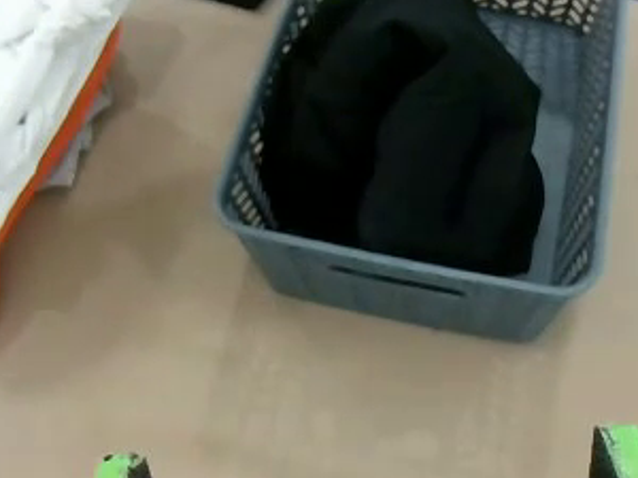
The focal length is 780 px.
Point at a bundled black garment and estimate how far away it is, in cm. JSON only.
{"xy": [400, 109], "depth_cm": 41.9}
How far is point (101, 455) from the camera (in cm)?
49.7
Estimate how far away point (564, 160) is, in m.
0.580
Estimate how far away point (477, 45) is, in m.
0.412
